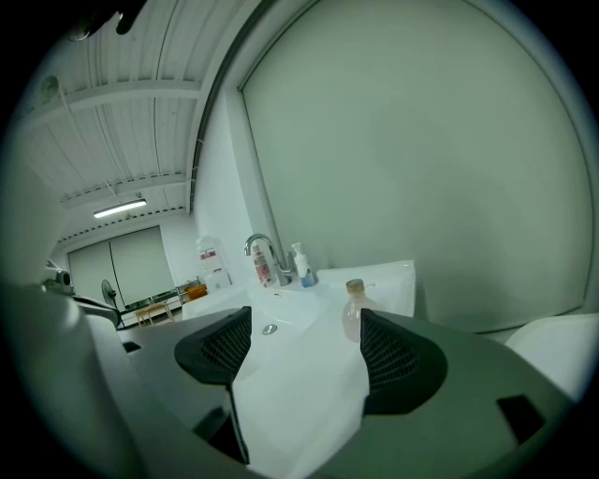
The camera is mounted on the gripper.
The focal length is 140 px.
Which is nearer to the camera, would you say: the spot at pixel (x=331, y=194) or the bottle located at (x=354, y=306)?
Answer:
The bottle located at (x=354, y=306)
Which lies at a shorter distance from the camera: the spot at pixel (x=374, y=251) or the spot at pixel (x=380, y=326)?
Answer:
The spot at pixel (x=380, y=326)
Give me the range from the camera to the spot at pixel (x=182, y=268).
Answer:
Roughly 326.2 cm
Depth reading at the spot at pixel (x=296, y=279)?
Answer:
Roughly 62.8 cm
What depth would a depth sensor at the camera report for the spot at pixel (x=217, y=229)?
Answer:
Roughly 151.5 cm
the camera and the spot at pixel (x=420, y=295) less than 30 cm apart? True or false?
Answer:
False
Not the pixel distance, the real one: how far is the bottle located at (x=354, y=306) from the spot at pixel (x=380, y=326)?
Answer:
Roughly 18.2 cm
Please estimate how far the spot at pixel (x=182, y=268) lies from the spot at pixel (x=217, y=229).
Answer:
Roughly 310.3 cm
